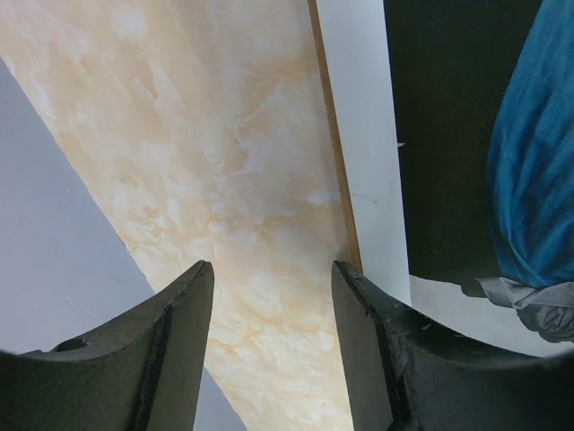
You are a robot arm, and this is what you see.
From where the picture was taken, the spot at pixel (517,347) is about 131 mm away.
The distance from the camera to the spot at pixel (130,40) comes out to 141 mm.
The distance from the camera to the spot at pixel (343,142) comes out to 123 mm.
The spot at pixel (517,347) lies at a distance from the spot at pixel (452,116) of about 82 mm.
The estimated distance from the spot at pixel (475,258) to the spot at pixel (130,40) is 142 mm.
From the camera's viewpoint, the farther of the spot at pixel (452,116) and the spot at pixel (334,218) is the spot at pixel (334,218).
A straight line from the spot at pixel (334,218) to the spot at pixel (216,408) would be 202 mm long.
